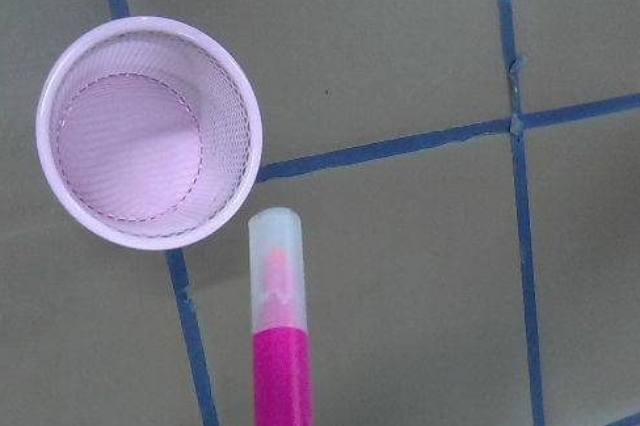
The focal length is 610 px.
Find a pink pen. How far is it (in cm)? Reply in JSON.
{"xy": [278, 287], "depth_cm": 16.8}
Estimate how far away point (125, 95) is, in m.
0.33
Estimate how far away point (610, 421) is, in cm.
47.3
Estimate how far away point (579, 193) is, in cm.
42.6
